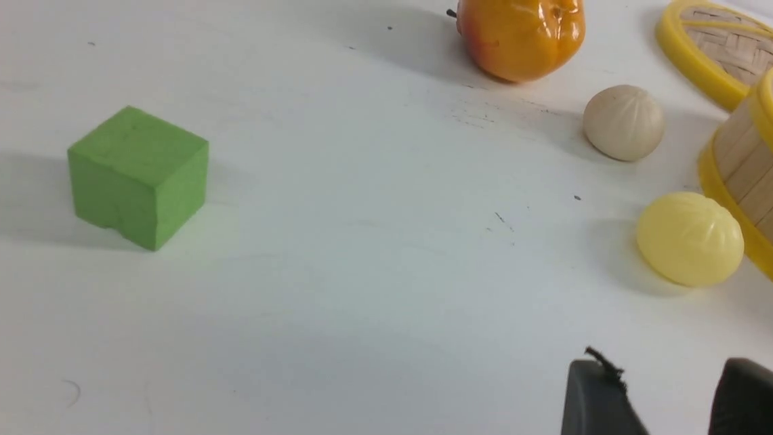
Tell me how wide the green cube at (139, 160) is. Tell me briefly.
=> About 2.1 inches, judging by the image.
How much distance separates the camera from the green cube at (139, 160)? Tell me briefly.
=> It's 8.8 inches away.
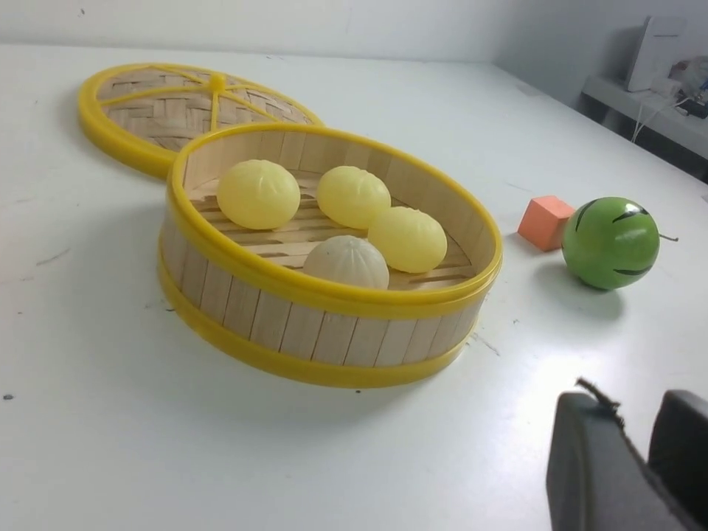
Tell me how wide the basket at (325, 332) is. Tell me briefly.
=> About 7.7 inches, judging by the image.
How much distance separates the camera from the basket at (325, 332)? Tell me briefly.
=> It's 14.3 inches away.
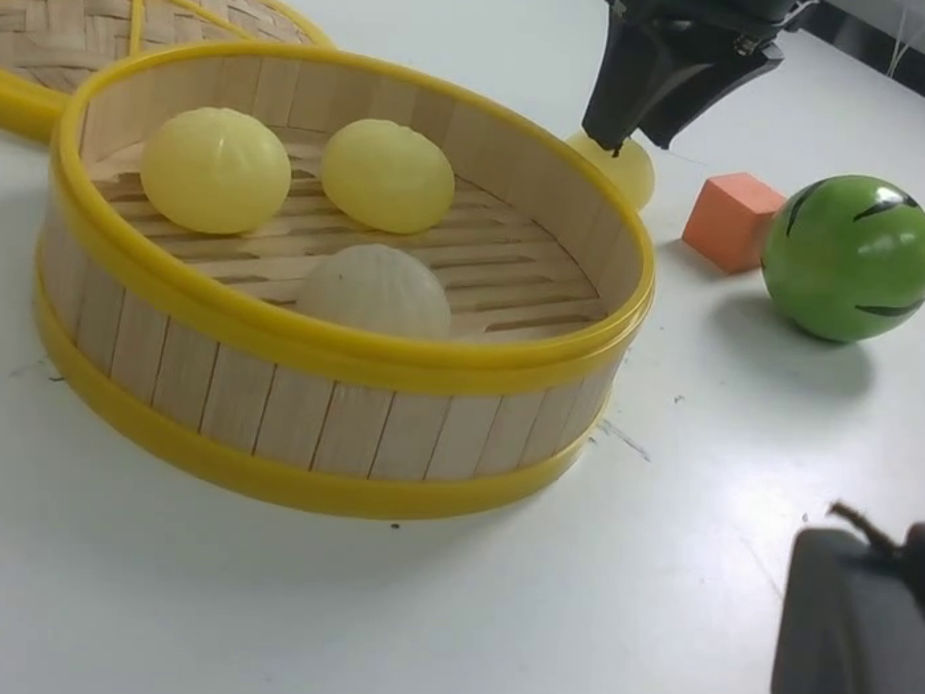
How much distance separates the camera from the basket at (340, 420)? Tell me briefly.
=> It's 14.3 inches away.
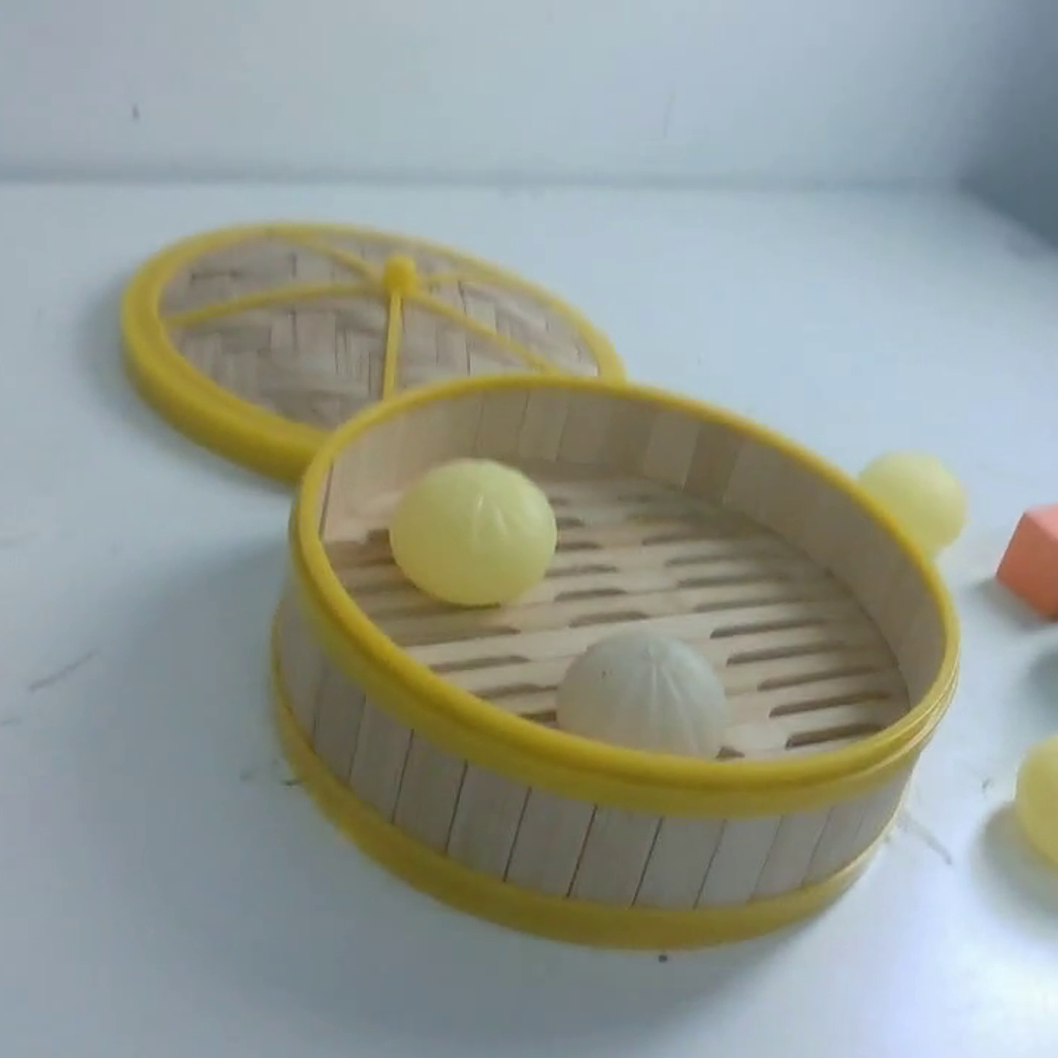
How much distance separates the camera from the basket at (598, 842)? Tell me briefly.
=> It's 14.2 inches away.
